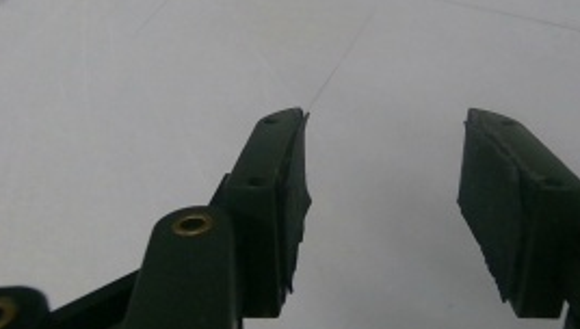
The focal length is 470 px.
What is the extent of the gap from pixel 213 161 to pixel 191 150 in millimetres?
13

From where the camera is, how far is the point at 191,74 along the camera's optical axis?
235 mm

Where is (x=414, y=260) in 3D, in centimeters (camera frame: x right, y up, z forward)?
(4.2, -3.3, 15.8)

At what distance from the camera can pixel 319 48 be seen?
0.218m

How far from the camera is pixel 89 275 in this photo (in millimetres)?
197

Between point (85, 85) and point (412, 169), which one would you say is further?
point (85, 85)

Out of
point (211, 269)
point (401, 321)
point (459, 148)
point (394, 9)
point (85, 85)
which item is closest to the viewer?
point (211, 269)

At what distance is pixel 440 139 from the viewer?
0.578 feet

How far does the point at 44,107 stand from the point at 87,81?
25 millimetres

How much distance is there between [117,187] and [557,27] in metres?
0.201

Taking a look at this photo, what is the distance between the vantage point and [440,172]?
17.0cm

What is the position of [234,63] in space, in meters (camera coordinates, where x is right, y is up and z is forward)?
(-0.026, 0.049, 0.230)

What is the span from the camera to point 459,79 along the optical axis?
0.612 feet

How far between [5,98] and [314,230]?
0.197m

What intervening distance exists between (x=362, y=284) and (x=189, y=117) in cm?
11.2

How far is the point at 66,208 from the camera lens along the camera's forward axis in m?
0.218

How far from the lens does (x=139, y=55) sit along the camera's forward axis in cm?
25.4

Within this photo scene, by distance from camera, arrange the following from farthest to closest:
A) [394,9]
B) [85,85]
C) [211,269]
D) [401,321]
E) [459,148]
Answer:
[85,85]
[394,9]
[459,148]
[401,321]
[211,269]

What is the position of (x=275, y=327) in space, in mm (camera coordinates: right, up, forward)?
(-4, -55, 163)

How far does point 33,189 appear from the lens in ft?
0.755

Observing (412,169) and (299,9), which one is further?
(299,9)

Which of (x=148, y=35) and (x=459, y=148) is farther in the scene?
(x=148, y=35)

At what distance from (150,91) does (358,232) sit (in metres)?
0.129
